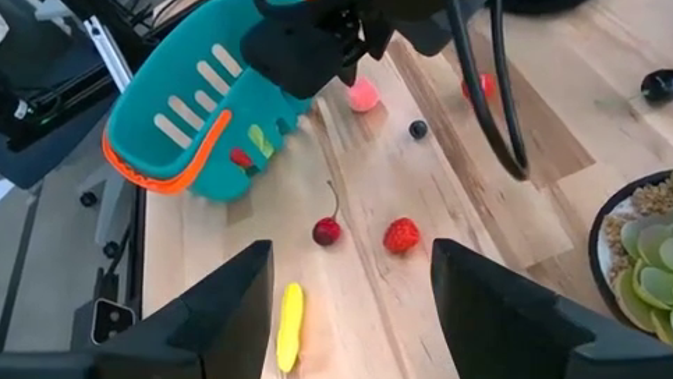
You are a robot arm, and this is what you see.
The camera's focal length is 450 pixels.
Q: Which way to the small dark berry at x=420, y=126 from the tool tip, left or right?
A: I'd say right.
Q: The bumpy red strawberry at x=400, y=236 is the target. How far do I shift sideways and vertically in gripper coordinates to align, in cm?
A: Move 5.2 cm to the right and 10.0 cm down.
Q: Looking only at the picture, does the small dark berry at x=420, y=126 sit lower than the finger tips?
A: No.
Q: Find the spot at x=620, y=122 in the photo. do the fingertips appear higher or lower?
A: In the photo, the fingertips appear lower than the spot at x=620, y=122.
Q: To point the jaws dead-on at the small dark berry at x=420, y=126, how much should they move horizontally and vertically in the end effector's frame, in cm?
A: To center the small dark berry at x=420, y=126 on the tool axis, the gripper moves 7.9 cm to the right and 3.7 cm down.
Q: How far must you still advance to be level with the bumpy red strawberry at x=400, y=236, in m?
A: Looks like 0.203 m.
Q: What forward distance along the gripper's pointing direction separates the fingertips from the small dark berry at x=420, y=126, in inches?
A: The small dark berry at x=420, y=126 is 11.3 in ahead.
